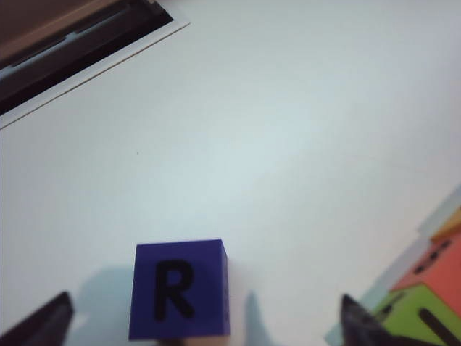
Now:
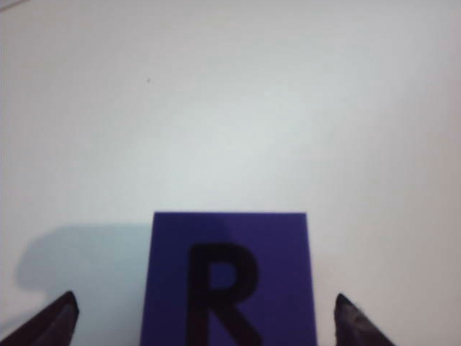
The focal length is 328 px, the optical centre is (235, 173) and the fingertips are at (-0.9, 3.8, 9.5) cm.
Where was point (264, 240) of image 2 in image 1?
[197, 256]
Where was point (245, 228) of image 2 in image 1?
[186, 250]
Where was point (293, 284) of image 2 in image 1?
[213, 279]
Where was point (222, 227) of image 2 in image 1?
[174, 250]
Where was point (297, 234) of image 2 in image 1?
[215, 251]
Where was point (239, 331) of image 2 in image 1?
[183, 305]
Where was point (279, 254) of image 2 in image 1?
[205, 263]
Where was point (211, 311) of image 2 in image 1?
[168, 298]
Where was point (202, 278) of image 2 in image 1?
[164, 279]
